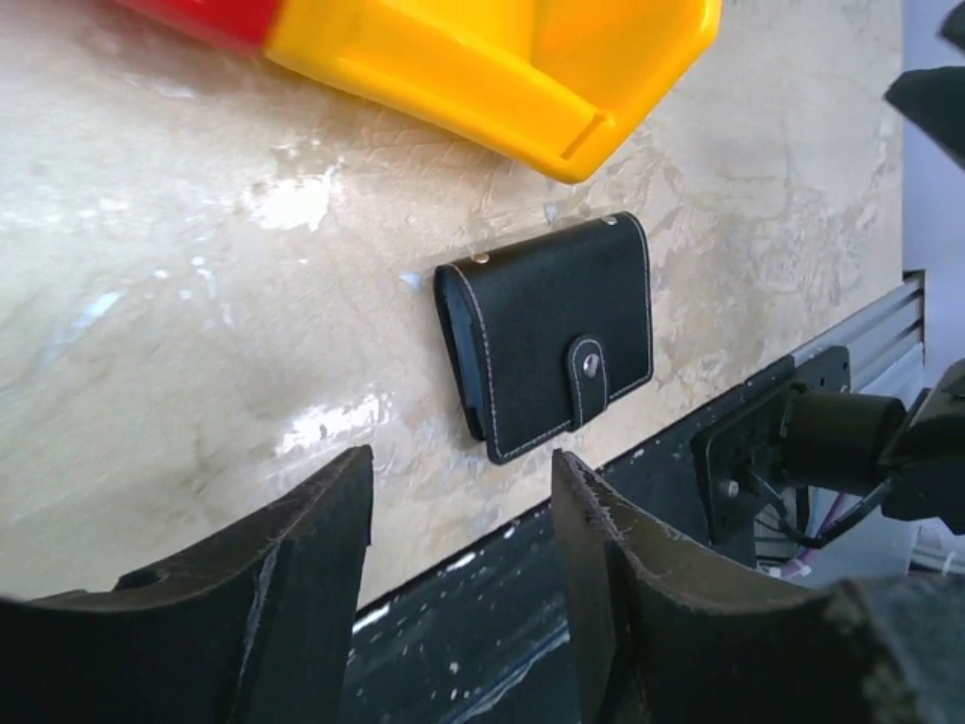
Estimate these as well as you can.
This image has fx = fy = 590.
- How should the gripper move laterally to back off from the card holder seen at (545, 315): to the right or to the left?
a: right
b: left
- b
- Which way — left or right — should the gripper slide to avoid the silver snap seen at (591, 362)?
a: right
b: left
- b
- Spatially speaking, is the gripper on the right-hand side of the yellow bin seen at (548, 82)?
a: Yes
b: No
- b
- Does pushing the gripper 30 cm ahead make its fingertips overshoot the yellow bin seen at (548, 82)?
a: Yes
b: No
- a
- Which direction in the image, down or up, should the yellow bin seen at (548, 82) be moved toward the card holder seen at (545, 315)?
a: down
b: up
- a
